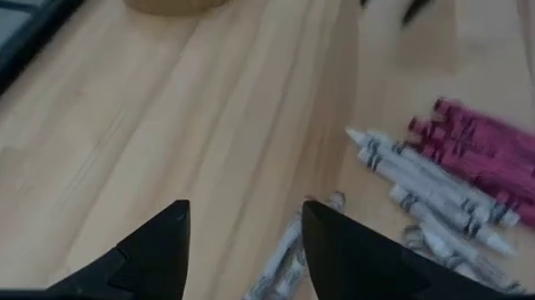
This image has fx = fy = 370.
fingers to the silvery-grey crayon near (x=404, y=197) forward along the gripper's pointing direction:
9.2cm
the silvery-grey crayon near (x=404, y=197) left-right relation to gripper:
right
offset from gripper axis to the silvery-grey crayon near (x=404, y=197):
right: 9.6cm, down: 3.9cm
